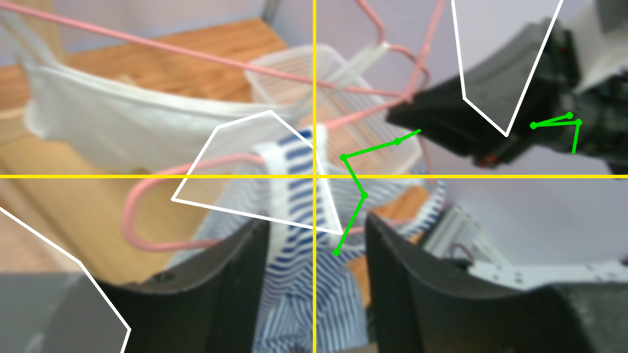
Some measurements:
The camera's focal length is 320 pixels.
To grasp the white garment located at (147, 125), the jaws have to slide left.
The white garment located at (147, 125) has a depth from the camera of 0.278 m.
